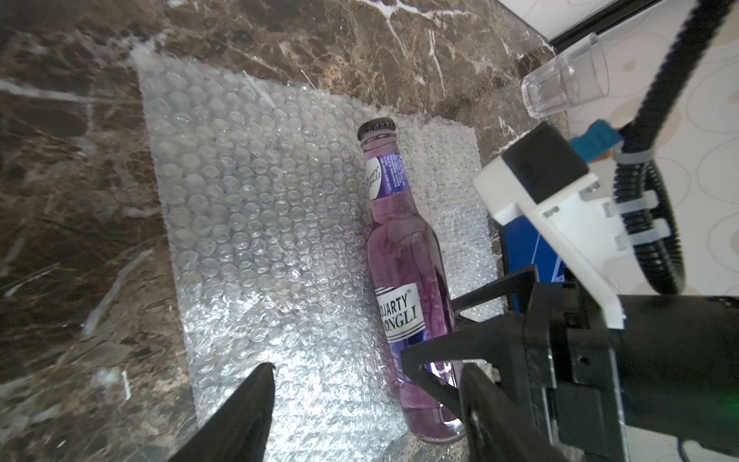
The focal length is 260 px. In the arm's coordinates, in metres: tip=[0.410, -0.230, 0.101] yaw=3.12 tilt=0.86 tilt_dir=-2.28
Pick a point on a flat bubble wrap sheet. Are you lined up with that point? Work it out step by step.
Flat bubble wrap sheet: pixel (247, 224)
Where the gripper would land, going straight down: (284, 334)
Gap right in the image ≈ -0.027 m
Gap up in the image ≈ 0.063 m
Image right, in the arm's axes = (cos(yaw), sin(yaw)) = (cos(3.12), sin(3.12)) = (-1.000, 0.022)
Image up, in the arm's axes = (-sin(yaw), cos(yaw)) = (-0.022, -1.000)
Move = gap right * image right + gap up * image up = -0.027 * (-1.000, 0.022) + 0.063 * (-0.022, -1.000) = (0.026, -0.064) m
Target = tip + move = (0.410, -0.230) + (0.026, -0.064) = (0.436, -0.294) m
Length of the move = sqrt(0.026^2 + (-0.064)^2) = 0.069 m
Lined up (within 0.02 m)? 0.069 >= 0.02, so no
